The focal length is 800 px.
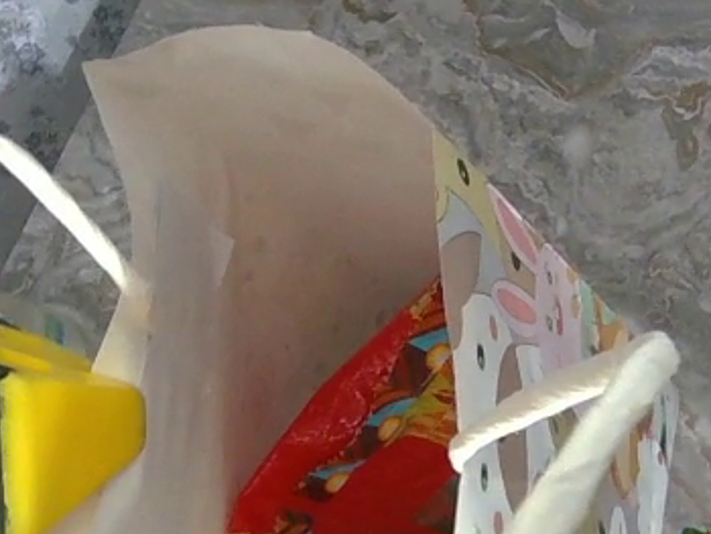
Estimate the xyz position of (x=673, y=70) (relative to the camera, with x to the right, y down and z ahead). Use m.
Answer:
(0.167, -0.103, 0.418)

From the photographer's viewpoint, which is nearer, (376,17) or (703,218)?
(703,218)

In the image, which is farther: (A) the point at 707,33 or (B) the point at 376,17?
(B) the point at 376,17

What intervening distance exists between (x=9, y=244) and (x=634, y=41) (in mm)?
505

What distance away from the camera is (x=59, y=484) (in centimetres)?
15.4

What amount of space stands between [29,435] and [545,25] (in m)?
0.40

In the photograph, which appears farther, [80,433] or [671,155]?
[671,155]

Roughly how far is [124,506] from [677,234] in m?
0.31

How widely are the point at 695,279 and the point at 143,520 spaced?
0.976 feet

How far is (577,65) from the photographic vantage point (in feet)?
1.46

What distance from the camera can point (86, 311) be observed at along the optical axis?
0.54 m

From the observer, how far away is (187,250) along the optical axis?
194mm

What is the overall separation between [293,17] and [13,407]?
447 millimetres

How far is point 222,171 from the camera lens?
0.20 meters

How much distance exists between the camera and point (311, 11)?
0.54 m

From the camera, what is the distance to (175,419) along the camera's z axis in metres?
0.19

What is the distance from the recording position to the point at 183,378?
0.628 ft

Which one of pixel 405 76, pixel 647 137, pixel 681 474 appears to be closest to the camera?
pixel 681 474

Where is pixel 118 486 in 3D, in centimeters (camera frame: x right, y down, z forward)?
(-5.1, 4.8, 17.1)

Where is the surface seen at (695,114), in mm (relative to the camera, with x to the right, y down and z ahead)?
(174, -78, 405)

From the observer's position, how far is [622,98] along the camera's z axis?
425 millimetres

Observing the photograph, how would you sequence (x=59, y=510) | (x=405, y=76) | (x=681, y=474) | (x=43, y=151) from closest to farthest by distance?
(x=59, y=510) → (x=681, y=474) → (x=405, y=76) → (x=43, y=151)

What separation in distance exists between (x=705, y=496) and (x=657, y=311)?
3.55 inches
